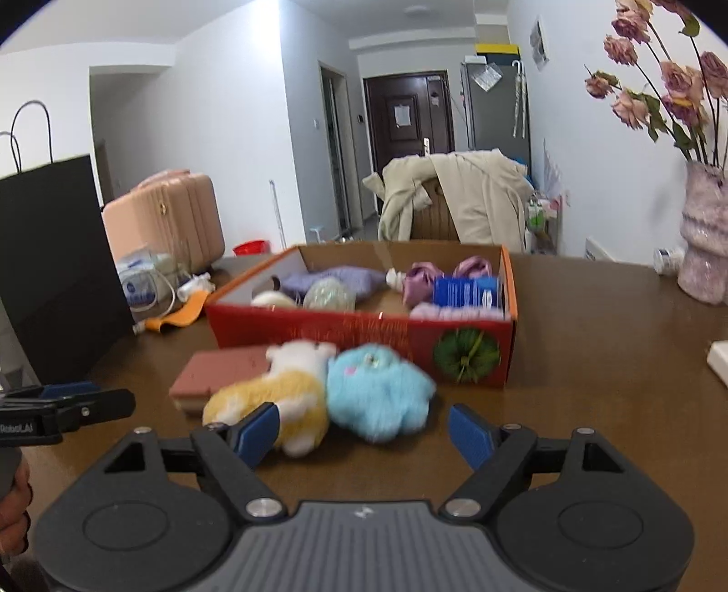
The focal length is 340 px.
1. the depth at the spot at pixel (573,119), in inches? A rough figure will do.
47 inches
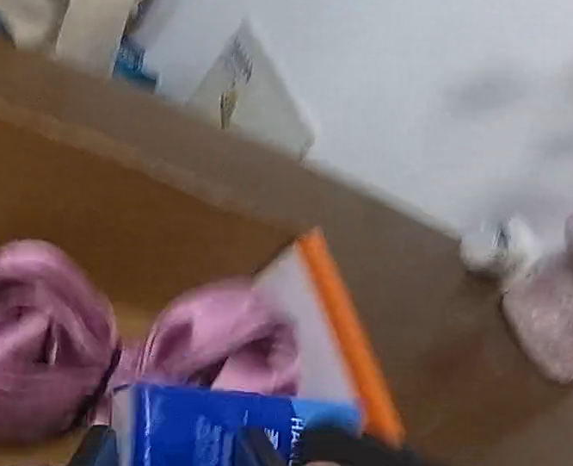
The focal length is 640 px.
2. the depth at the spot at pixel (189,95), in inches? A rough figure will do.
57 inches
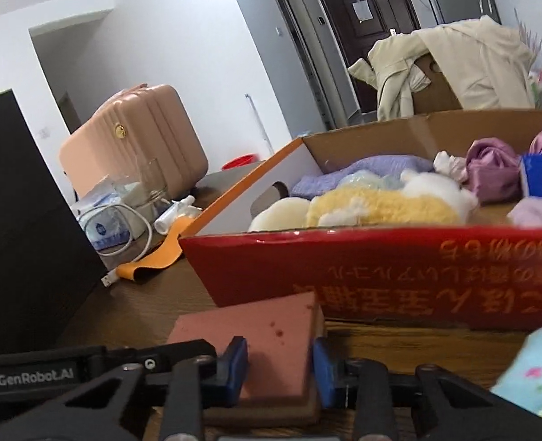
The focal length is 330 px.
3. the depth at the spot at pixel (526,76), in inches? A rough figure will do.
27 inches
